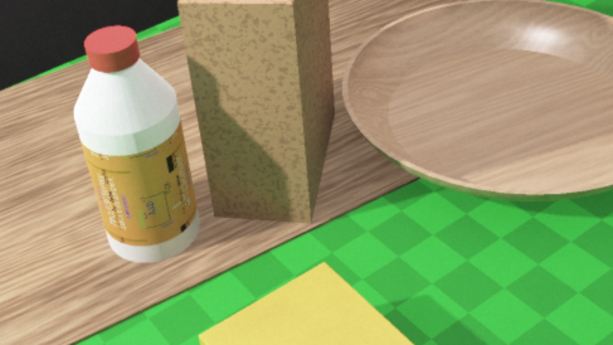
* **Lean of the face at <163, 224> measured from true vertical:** 0 deg
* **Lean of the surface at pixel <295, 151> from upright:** 0 deg
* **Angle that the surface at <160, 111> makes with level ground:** 60 deg
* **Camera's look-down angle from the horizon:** 40 deg
